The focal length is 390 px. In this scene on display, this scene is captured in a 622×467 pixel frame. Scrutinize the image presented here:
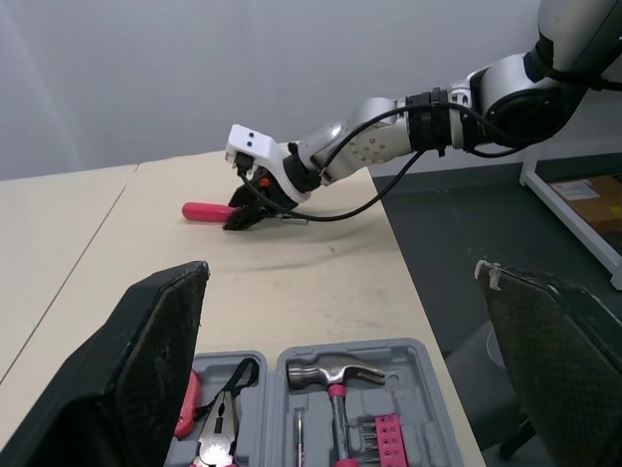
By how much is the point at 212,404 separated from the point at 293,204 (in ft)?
0.78

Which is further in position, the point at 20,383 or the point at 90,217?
the point at 90,217

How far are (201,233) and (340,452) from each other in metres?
0.33

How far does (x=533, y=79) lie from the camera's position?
0.32 meters

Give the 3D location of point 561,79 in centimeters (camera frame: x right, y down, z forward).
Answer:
(19.4, -12.0, 30.1)

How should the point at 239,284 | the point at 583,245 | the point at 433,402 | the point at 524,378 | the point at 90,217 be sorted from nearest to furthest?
the point at 524,378 < the point at 433,402 < the point at 239,284 < the point at 90,217 < the point at 583,245

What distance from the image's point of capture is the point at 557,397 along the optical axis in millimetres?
71

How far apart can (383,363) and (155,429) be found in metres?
0.27

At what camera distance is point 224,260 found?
452 mm

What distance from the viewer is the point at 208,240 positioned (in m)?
0.49

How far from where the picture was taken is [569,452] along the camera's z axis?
0.07m

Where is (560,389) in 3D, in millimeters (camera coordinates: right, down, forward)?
(45, 28, 70)

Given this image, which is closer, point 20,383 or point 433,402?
point 433,402

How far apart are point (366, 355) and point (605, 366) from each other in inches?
10.29

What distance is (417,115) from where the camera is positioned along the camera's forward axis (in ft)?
1.22

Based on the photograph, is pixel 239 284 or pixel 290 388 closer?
pixel 290 388

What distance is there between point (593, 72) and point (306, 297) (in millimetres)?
299

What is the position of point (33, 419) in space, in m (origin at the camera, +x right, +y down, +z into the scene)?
(-0.038, 0.026, 0.053)

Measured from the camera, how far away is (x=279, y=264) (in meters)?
0.43

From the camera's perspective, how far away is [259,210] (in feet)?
1.50

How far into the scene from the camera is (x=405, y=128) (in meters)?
0.38

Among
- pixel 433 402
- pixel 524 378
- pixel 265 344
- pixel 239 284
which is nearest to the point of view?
pixel 524 378

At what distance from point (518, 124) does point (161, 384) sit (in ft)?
1.17
